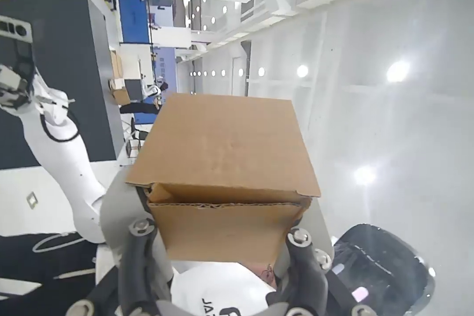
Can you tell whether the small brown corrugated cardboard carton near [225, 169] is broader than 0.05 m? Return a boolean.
True
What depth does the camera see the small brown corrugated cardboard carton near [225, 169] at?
0.095 m
